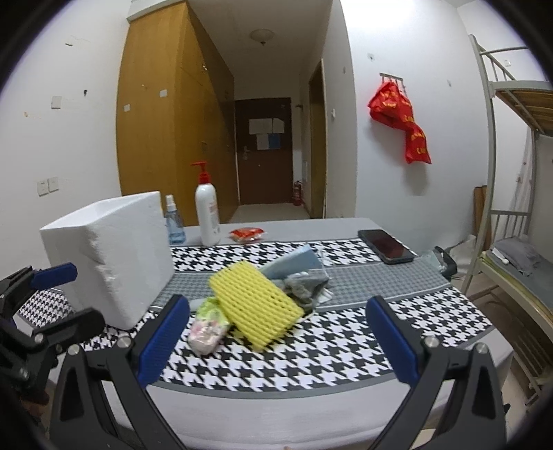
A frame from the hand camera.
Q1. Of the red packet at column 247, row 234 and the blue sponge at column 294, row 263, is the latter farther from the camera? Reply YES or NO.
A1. NO

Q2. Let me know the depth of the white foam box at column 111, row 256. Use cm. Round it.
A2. Looks like 20 cm.

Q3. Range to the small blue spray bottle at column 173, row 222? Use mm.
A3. The small blue spray bottle at column 173, row 222 sits about 504 mm away.

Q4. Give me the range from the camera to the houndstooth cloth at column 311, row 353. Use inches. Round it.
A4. Close to 8 in.

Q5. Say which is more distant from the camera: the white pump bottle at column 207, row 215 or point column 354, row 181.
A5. Point column 354, row 181, by depth.

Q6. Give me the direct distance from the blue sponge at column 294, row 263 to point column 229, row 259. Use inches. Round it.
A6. Just about 7 in.

